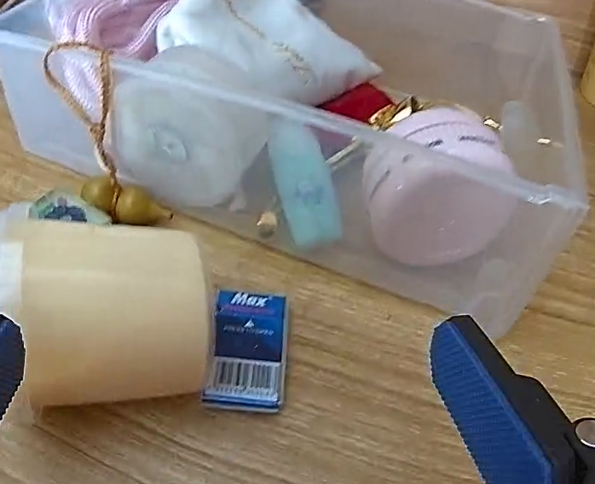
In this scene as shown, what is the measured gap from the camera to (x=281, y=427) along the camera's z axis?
0.173 m

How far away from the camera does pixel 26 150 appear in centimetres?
25.1

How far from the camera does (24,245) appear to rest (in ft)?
0.421

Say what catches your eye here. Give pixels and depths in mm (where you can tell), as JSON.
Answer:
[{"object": "orange cord", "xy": [84, 100]}, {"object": "clear plastic bin", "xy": [532, 202]}, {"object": "pink round case", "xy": [438, 181], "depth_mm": 163}, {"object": "small blue box", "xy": [248, 352], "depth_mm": 183}, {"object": "cream jar", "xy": [106, 313], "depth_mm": 134}, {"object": "white pouch", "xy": [268, 32], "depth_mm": 252}]

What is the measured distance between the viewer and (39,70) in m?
0.197

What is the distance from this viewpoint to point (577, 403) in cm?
18.7

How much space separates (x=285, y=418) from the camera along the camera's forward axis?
17.6 cm

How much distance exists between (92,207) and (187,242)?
77 millimetres

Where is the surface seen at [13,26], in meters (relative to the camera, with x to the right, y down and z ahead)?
(-0.134, -0.101, 0.210)

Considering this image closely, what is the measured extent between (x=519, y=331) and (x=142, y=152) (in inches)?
7.00

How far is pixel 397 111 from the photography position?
0.256 m

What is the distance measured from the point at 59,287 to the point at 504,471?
11.3 cm

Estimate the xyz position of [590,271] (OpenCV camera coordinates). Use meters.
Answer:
(0.148, 0.018, 0.237)

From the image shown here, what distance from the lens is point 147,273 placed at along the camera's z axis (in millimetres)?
144

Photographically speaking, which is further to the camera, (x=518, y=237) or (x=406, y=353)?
(x=406, y=353)

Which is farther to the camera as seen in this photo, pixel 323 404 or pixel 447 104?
pixel 447 104

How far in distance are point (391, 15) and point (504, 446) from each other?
25.9 cm

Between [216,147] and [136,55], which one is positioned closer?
[216,147]
